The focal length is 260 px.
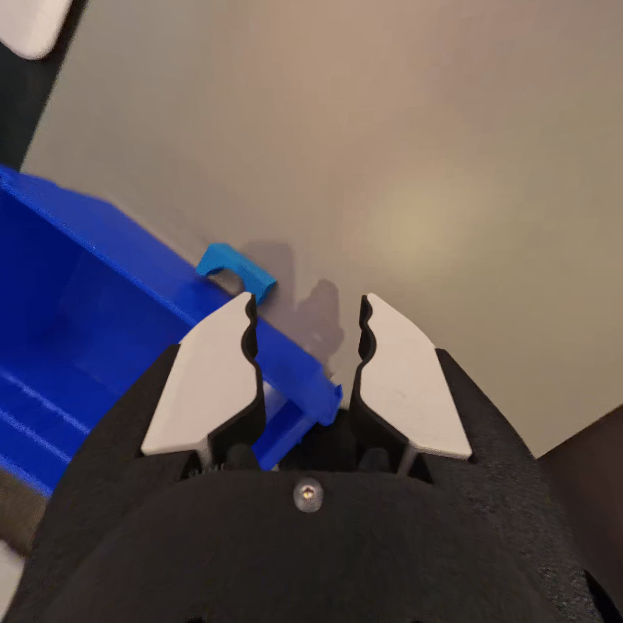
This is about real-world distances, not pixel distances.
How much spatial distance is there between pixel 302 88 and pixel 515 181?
0.186 m

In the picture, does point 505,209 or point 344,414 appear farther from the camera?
point 344,414

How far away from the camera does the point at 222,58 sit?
21.2 centimetres

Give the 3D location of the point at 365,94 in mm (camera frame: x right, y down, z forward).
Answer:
(43, -172, 207)

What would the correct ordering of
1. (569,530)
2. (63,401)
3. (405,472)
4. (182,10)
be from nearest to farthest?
(405,472)
(182,10)
(63,401)
(569,530)

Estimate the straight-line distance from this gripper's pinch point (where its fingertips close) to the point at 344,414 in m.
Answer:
0.174

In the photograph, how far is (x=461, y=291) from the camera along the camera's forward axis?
23.5 centimetres

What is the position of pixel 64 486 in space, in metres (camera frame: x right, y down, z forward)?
(-0.050, 0.035, 0.053)

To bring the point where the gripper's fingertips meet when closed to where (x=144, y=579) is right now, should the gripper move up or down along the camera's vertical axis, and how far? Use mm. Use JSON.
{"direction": "down", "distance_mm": 48}

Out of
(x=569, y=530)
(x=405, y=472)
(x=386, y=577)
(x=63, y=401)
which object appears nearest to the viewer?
(x=386, y=577)

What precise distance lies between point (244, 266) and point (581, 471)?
1.446 feet

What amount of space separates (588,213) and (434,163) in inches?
5.05

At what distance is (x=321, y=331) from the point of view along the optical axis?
26.0 centimetres

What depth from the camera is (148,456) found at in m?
0.059

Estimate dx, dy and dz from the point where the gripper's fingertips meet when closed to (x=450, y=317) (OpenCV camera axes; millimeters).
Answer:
(130, 13, 97)

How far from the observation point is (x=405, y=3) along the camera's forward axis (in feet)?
0.626

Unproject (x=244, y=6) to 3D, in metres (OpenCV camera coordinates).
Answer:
(-0.052, -0.236, 0.202)

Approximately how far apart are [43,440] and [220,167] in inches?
11.47

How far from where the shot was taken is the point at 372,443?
0.072 meters

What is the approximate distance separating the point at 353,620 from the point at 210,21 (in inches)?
13.11

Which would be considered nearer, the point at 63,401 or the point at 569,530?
the point at 63,401

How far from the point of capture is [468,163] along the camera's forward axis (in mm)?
210

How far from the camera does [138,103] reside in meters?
0.227

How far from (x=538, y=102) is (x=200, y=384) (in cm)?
29.4

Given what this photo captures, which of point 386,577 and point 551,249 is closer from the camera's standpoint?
point 386,577

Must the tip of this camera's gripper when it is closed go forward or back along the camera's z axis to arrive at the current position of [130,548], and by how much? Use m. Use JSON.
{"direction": "back", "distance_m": 0.102}

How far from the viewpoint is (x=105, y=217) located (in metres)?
0.209
